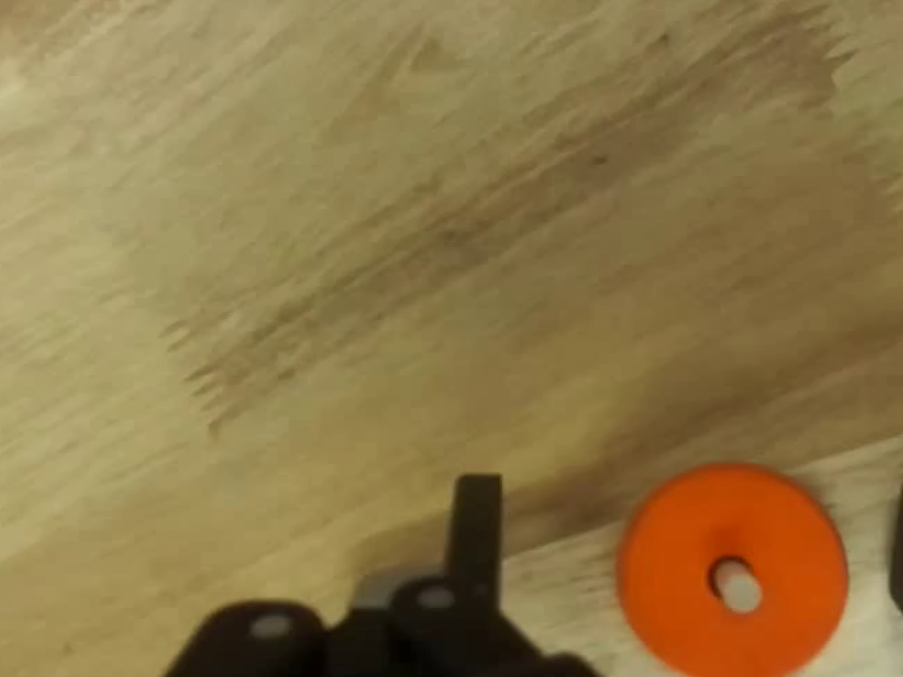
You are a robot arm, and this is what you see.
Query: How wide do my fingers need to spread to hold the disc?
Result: approx. 40mm
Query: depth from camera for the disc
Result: approx. 179mm
